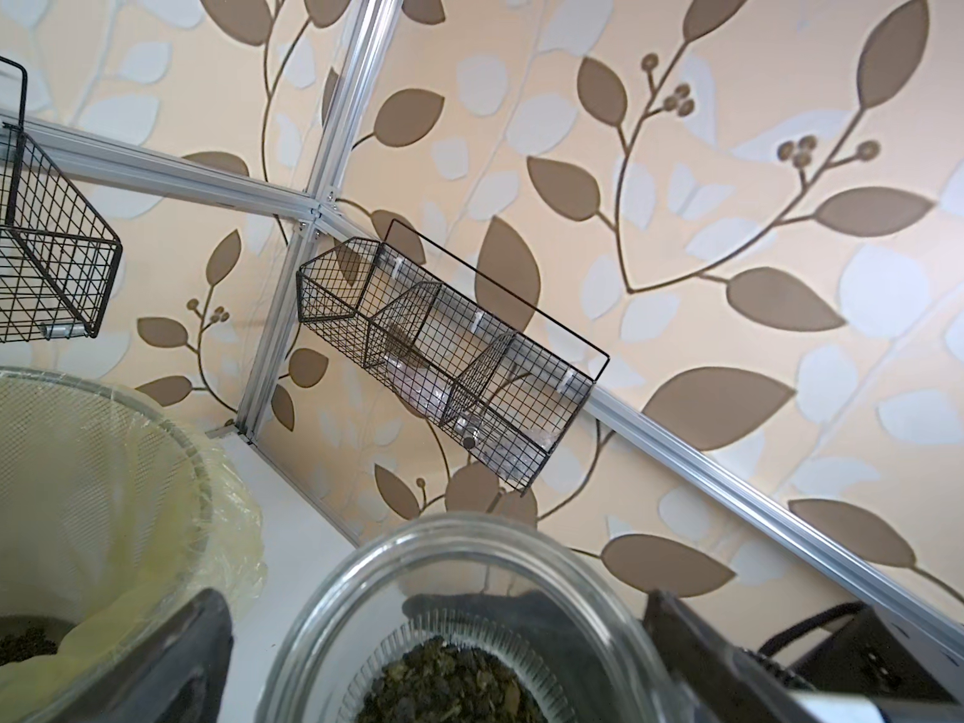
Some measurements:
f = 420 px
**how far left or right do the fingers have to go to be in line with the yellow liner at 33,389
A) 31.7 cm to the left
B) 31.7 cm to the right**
A)

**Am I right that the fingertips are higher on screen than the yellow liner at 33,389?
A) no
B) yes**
A)

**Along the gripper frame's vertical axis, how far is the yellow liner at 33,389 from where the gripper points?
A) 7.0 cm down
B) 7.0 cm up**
A)

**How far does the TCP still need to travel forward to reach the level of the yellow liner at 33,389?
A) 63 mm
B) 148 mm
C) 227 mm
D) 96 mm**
C)

